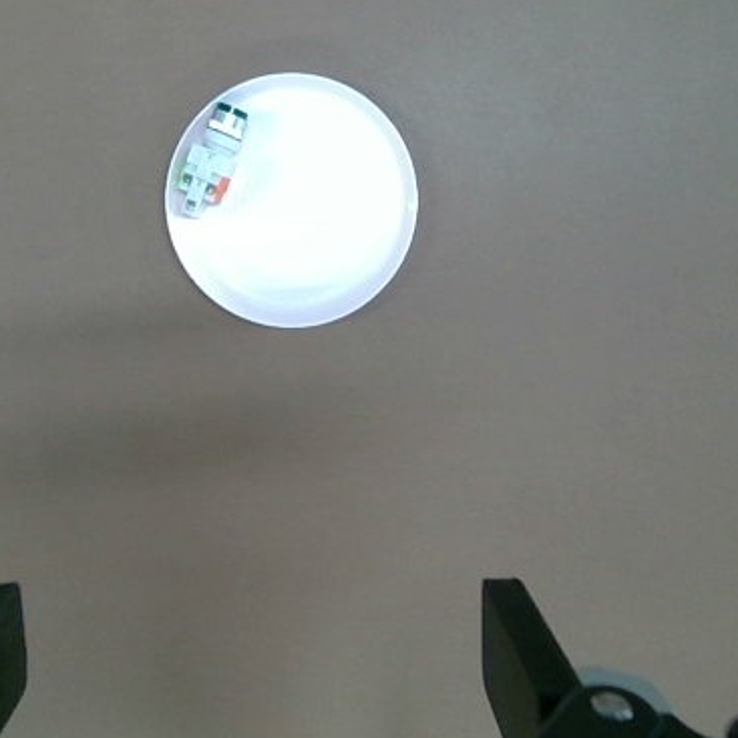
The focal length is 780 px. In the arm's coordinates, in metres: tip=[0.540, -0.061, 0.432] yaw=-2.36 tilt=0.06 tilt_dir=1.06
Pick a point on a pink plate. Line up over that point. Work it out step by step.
Pink plate: pixel (328, 240)
Spot straight below the gripper: (315, 319)
Offset right in the picture ≈ 0.010 m
Offset up in the picture ≈ 0.057 m
Picture right, in the arm's axes = (cos(yaw), sin(yaw)) = (cos(-2.36), sin(-2.36)) = (-0.710, -0.704)
Picture up, in the arm's axes = (-sin(yaw), cos(yaw)) = (0.704, -0.710)
Move = offset right × picture right + offset up × picture up = 0.010 × (-0.710, -0.704) + 0.057 × (0.704, -0.710) = (0.033, -0.048) m
New position = tip + move = (0.540, -0.061) + (0.033, -0.048) = (0.573, -0.109) m
Distance to move = √(0.033² + (-0.048)²) = 0.058 m
Lined up before the move (within 0.02 m)? 0.058 ≥ 0.02, so no
